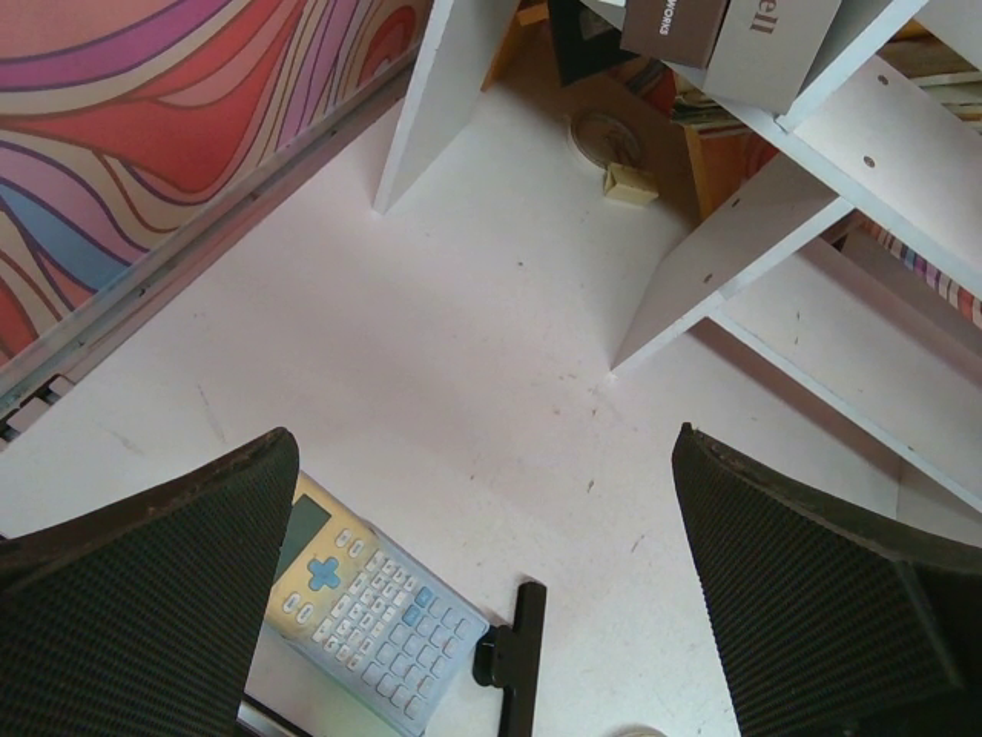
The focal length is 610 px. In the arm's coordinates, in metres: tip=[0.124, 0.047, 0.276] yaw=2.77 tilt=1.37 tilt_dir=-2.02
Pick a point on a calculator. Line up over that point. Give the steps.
Calculator: pixel (356, 602)
Going straight down, the gripper lands at: (335, 578)
Offset right in the picture ≈ 0.014 m
Offset up in the picture ≈ -0.013 m
Picture right, in the arm's axes = (cos(yaw), sin(yaw)) = (cos(2.77), sin(2.77)) = (-0.932, 0.363)
Picture up, in the arm's axes = (-sin(yaw), cos(yaw)) = (-0.363, -0.932)
Move = offset right × picture right + offset up × picture up = 0.014 × (-0.932, 0.363) + (-0.013) × (-0.363, -0.932) = (-0.008, 0.017) m
New position = tip + move = (0.124, 0.047) + (-0.008, 0.017) = (0.116, 0.064) m
Distance to move = √((-0.008)² + 0.017²) = 0.019 m
Already lined up (within 0.02 m)? 0.019 < 0.02, so yes
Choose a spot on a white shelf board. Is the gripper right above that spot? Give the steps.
White shelf board: pixel (837, 330)
Going straight down, the gripper lands at: (335, 578)
Offset right in the picture ≈ 0.341 m
Offset up in the picture ≈ 0.185 m
Picture right, in the arm's axes = (cos(yaw), sin(yaw)) = (cos(2.77), sin(2.77)) = (-0.932, 0.363)
Picture up, in the arm's axes = (-sin(yaw), cos(yaw)) = (-0.363, -0.932)
Move = offset right × picture right + offset up × picture up = 0.341 × (-0.932, 0.363) + 0.185 × (-0.363, -0.932) = (-0.385, -0.049) m
New position = tip + move = (0.124, 0.047) + (-0.385, -0.049) = (-0.261, -0.002) m
Distance to move = √((-0.385)² + (-0.049)²) = 0.388 m
Lined up (within 0.02 m)? 0.388 ≥ 0.02, so no
